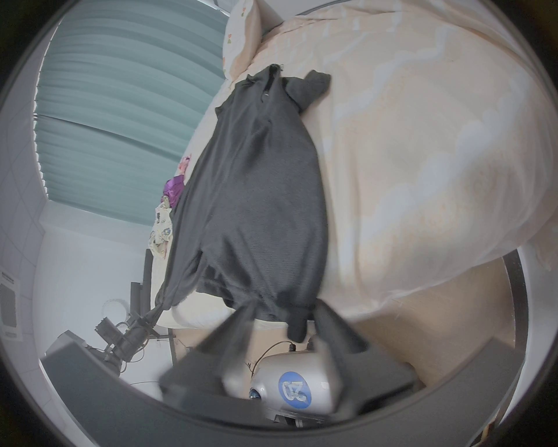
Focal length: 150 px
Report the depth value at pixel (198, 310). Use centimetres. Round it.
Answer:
22 cm
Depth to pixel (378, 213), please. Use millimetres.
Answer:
68 mm
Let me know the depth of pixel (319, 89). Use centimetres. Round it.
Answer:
10 cm
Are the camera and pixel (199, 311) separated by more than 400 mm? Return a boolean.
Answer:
False
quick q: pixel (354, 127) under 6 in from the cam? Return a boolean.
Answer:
True
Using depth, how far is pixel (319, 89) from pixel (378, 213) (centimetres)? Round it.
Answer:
12 cm
